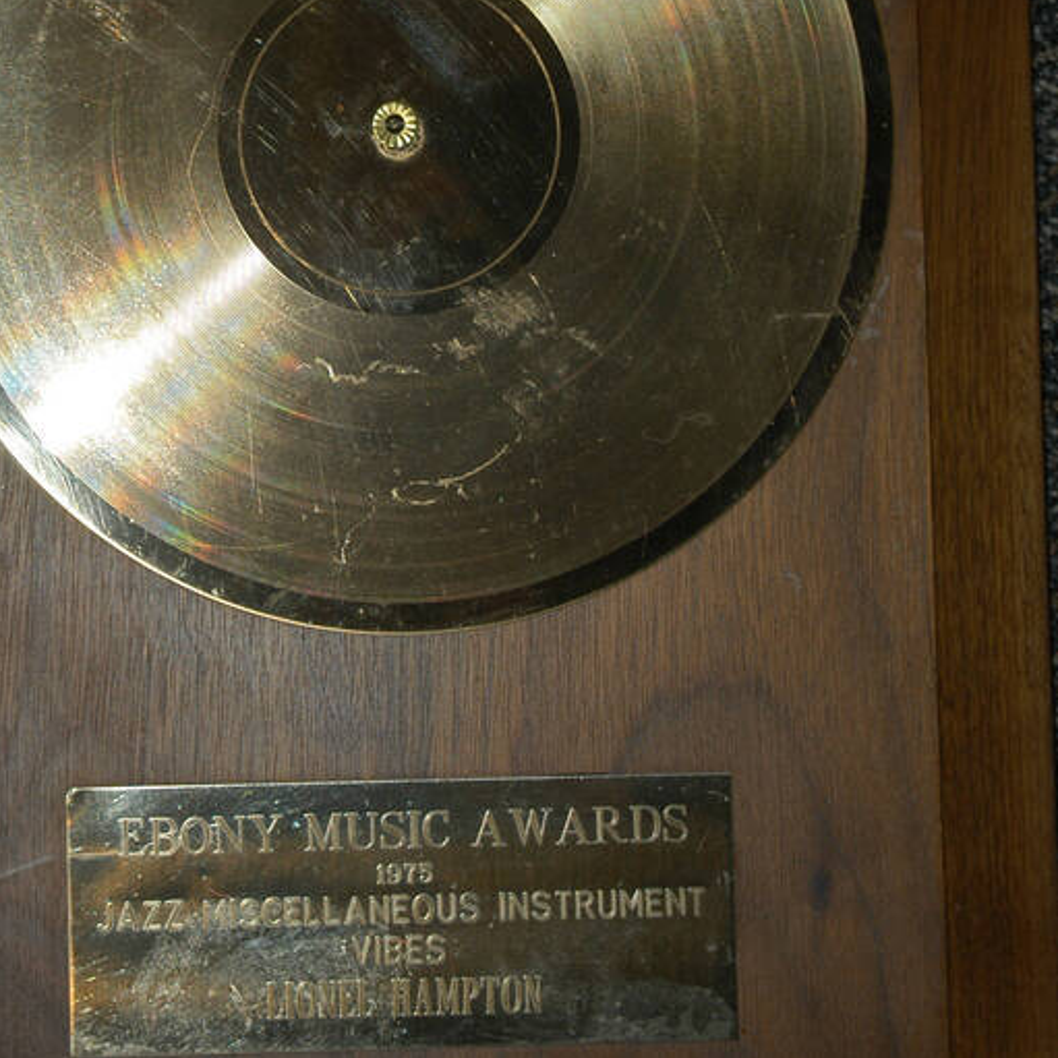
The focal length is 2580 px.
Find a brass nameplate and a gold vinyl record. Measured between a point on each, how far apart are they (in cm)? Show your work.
Brass nameplate: at (398, 912), depth ~ 78.0 cm
Gold vinyl record: at (390, 139), depth ~ 78.5 cm
Offset in the image plane ~ 23.4 cm
Depth offset = 78.5 - 78.0 = 0.5 cm
Total distance = sqrt(offset in the image plane**2 + depth offset**2) = sqrt(23.4**2 + 0.5**2) = 23.4 cm
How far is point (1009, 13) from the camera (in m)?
0.797
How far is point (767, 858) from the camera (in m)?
0.788
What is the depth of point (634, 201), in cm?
78.7
